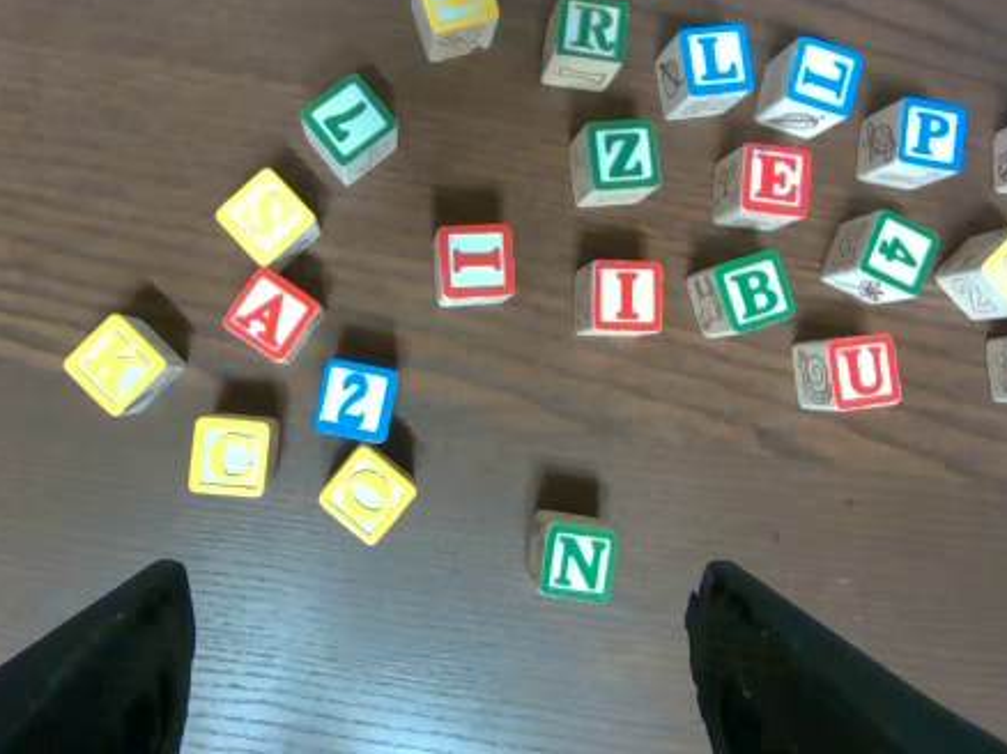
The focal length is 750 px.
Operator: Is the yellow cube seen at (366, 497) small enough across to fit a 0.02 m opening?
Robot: no
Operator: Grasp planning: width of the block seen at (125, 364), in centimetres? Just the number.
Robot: 3.5
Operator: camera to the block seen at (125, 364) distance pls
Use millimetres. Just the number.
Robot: 296
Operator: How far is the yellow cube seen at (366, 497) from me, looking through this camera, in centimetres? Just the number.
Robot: 30.2
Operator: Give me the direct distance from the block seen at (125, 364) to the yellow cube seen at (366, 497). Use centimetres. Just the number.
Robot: 11.0
